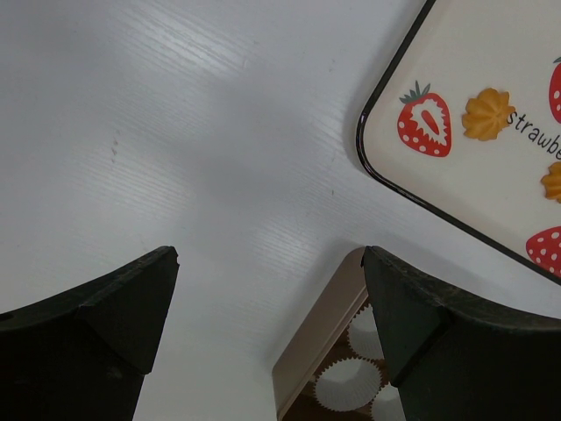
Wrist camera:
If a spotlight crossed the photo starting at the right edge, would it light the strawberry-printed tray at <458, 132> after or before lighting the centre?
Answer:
before
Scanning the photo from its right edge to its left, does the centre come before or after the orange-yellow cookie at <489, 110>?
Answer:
after
